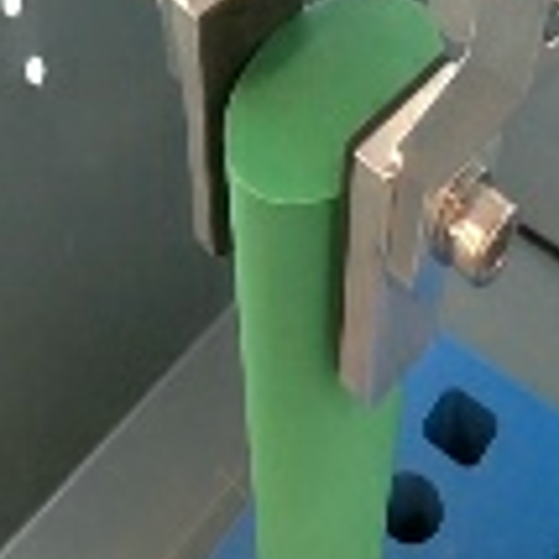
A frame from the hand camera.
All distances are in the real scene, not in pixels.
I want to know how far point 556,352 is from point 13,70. Roughly 24.6 cm in a straight line.
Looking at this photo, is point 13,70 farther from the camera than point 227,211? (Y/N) Y
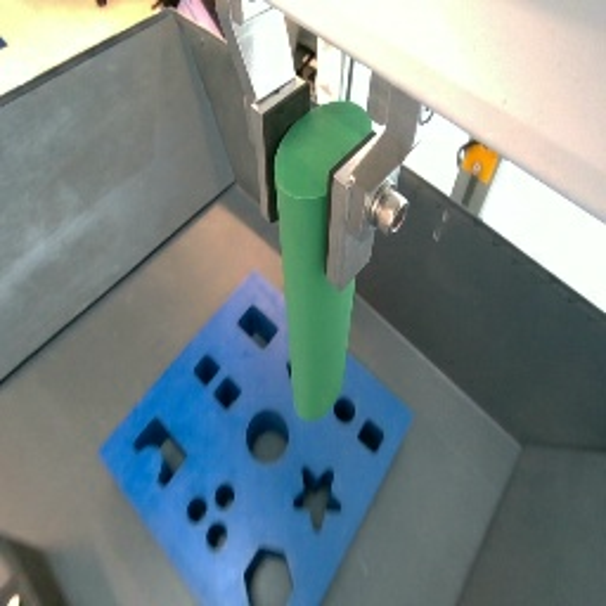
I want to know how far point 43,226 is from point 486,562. Roughly 58.5 cm in a straight line.
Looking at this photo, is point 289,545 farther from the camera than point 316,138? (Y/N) Y
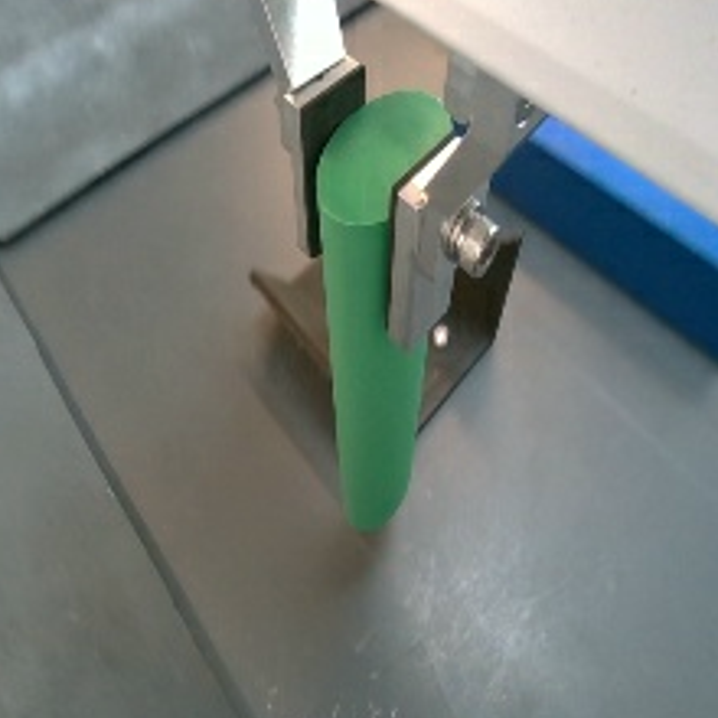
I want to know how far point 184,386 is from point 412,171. Roughly 23.7 cm in a straight line.
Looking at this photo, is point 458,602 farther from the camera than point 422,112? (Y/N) Y
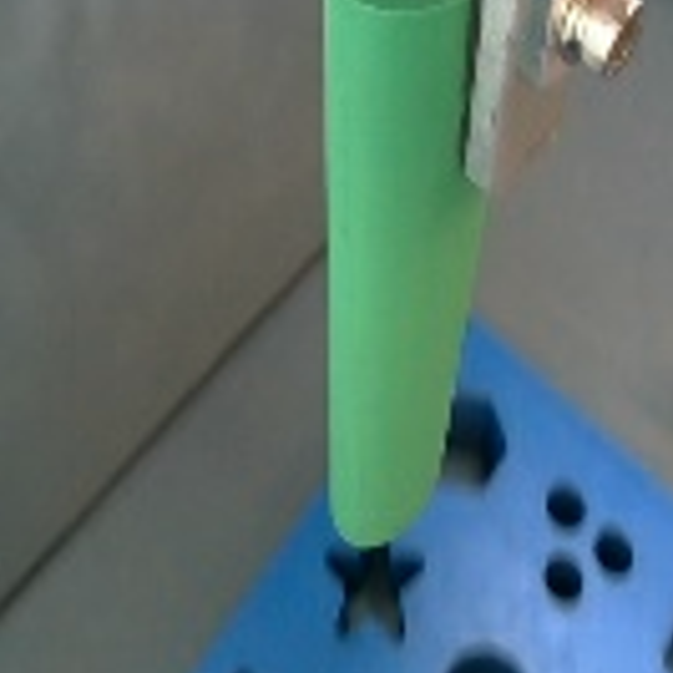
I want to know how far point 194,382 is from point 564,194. Roughly 25.5 cm in a straight line.
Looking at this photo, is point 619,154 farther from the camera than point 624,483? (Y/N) Y
